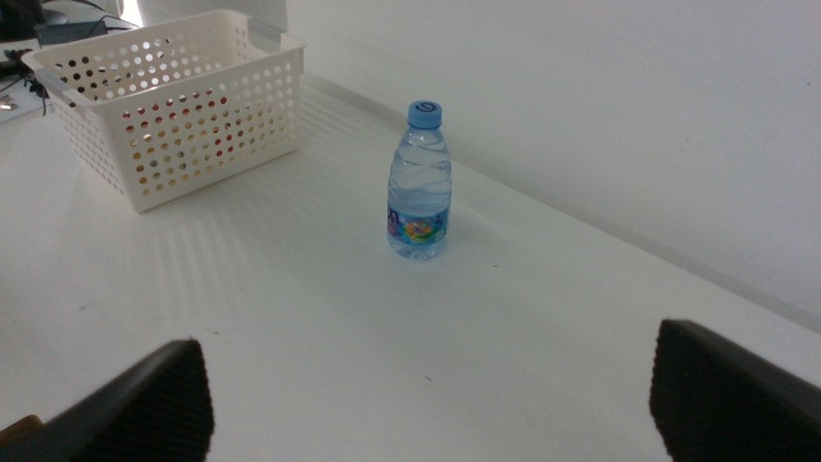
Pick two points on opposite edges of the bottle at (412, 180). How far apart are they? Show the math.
Physical span ≈ 6.2 cm
Endpoints: (389, 180), (450, 180)
Span in the image = 450 - 389 = 61 px
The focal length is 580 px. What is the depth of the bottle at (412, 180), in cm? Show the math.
Depth = focal length · physical span / span in the image = 580 · 6.2 / 61 = 59.0 cm
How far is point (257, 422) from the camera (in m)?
0.452
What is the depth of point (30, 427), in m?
0.432
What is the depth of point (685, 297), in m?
0.600
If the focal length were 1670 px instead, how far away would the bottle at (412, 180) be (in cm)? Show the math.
Depth = focal length · physical span / span in the image = 1670 · 6.2 / 61 = 169.7 cm
